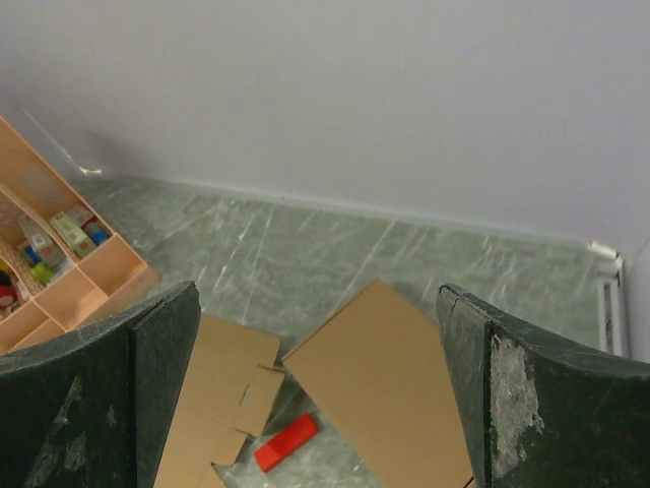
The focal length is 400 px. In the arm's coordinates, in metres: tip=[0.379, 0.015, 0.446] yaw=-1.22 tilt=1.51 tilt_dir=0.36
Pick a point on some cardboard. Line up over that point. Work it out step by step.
Cardboard: pixel (373, 368)
Spot straight below the gripper: (388, 450)
Offset right in the image ≈ -0.012 m
Offset up in the image ≈ 0.096 m
Image right, in the arm's axes = (cos(yaw), sin(yaw)) = (cos(-1.22), sin(-1.22)) = (0.344, -0.939)
Image up, in the arm's axes = (-sin(yaw), cos(yaw)) = (0.939, 0.344)
Move = offset right · image right + offset up · image up = -0.012 · (0.344, -0.939) + 0.096 · (0.939, 0.344) = (0.086, 0.044) m
New position = tip + move = (0.379, 0.015) + (0.086, 0.044) = (0.465, 0.059) m
Length of the move = √(0.086² + 0.044²) = 0.097 m
Lined up before the move (within 0.02 m)? 0.097 ≥ 0.02, so no
